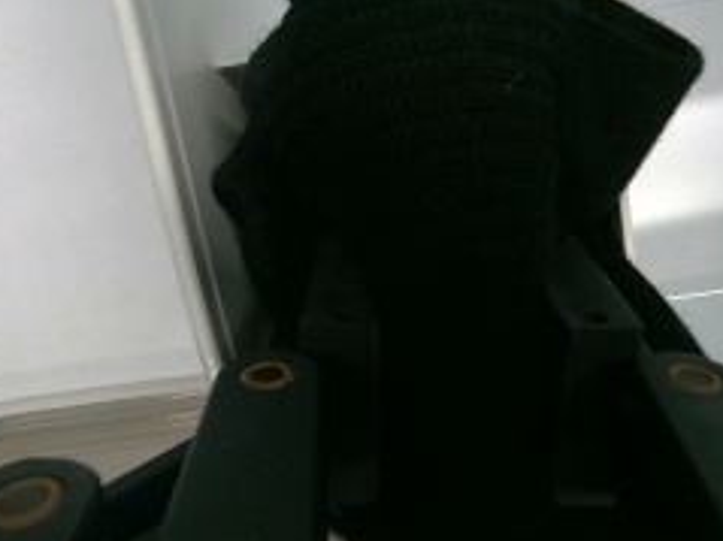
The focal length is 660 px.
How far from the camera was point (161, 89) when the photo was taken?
0.270 feet

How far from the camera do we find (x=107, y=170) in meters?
0.165

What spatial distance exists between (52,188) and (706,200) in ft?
0.532

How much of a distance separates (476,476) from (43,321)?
0.453 feet

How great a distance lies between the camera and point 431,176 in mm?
76

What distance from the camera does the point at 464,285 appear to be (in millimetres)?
78

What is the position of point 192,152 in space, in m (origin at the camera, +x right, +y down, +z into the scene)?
(-0.023, -0.016, 0.089)

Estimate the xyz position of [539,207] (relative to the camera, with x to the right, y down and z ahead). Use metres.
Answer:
(0.021, -0.008, 0.078)

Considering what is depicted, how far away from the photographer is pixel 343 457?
8.0 centimetres

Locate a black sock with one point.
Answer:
[464,131]

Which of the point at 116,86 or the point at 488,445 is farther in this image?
the point at 116,86

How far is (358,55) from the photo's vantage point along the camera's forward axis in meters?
0.076

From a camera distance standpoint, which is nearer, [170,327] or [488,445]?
[488,445]

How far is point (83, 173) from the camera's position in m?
0.165

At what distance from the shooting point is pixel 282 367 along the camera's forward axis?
0.074m

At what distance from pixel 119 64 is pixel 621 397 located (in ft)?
0.448

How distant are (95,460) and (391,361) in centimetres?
13.4

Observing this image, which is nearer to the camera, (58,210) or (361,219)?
(361,219)
